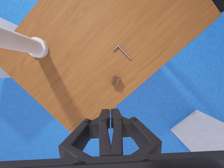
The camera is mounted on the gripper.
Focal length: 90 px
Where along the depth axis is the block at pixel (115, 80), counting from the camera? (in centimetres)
That's 40 centimetres.
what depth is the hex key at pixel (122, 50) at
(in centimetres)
Depth: 41 centimetres.
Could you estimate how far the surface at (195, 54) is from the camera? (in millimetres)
The depth is 1292 millimetres.
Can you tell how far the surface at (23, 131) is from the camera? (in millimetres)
It's 1554 millimetres away.
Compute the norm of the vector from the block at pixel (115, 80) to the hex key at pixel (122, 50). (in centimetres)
Just about 14 centimetres.
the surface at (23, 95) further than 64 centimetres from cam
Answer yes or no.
Yes
